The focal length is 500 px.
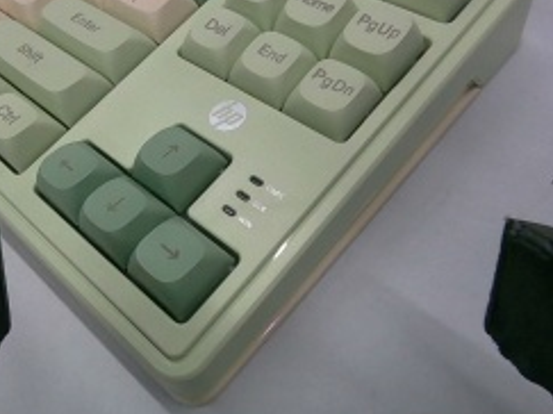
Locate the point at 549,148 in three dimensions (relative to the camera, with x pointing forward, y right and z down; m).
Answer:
(0.151, 0.075, -0.016)

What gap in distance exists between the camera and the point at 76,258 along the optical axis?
0.11 metres

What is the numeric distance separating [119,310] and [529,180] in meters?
0.11

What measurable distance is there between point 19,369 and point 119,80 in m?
0.08

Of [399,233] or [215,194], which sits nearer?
[215,194]

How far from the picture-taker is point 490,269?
133 millimetres

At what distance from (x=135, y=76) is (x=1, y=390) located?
92mm

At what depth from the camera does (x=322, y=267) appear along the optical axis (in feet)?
0.42

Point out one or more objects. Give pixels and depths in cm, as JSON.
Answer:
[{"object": "arrow keys", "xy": [139, 203], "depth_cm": 11.1}]

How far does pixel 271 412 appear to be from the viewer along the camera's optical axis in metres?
0.12

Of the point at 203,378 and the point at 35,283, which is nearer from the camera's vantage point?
the point at 203,378

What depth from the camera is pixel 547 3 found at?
18.2cm

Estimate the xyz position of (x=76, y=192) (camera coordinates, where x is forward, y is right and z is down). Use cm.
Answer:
(11.5, -4.9, -0.4)

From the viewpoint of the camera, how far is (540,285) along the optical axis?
82mm

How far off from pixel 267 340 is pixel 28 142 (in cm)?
8.2

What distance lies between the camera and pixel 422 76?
13.0 centimetres

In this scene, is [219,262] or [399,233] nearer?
[219,262]

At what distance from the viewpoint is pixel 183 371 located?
101 millimetres
